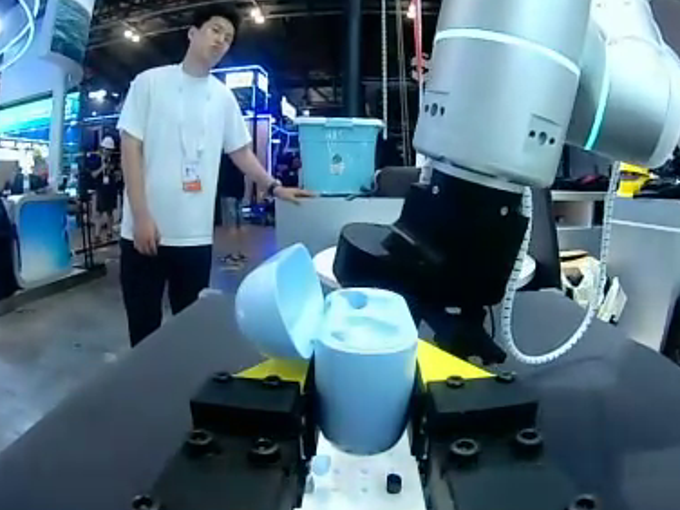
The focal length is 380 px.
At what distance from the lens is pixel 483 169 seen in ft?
0.615

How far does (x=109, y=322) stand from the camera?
2.102 m

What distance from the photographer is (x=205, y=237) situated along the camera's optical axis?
1285mm

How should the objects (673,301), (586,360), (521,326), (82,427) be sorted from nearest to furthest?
(82,427), (586,360), (521,326), (673,301)

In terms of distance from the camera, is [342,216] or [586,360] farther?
[342,216]

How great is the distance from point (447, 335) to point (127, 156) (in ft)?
3.999

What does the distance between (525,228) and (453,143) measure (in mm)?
77

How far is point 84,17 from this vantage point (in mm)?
2282

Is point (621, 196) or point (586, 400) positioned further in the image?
point (621, 196)

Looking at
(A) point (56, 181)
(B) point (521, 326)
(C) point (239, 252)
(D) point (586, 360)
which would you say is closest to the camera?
(D) point (586, 360)

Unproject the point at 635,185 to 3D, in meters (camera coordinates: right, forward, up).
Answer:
(1.631, 1.618, 0.323)

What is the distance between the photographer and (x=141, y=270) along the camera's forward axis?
45.95 inches

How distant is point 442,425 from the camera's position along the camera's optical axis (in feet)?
0.246

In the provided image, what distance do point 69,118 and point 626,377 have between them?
6.455 metres

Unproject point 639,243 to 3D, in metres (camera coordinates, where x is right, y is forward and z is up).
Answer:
(1.543, 1.535, -0.002)

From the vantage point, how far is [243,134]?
1.323 metres

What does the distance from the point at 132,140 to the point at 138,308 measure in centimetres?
56.7

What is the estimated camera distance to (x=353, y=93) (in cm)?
254.9

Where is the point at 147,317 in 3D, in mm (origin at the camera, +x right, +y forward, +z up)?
(-667, 1199, -236)

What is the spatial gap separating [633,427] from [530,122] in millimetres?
288

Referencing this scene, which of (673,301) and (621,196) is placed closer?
(673,301)

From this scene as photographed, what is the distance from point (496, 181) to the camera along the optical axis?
19.9 centimetres

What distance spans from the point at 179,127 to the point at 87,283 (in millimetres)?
2508
